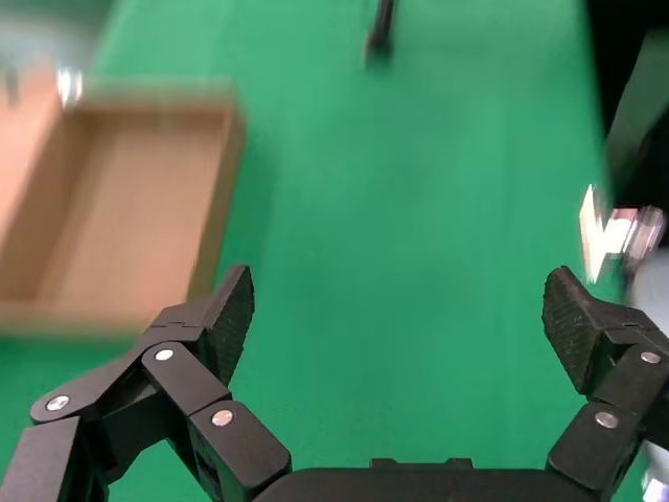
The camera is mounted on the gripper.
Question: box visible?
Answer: yes

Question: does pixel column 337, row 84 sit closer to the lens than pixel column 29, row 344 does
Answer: no

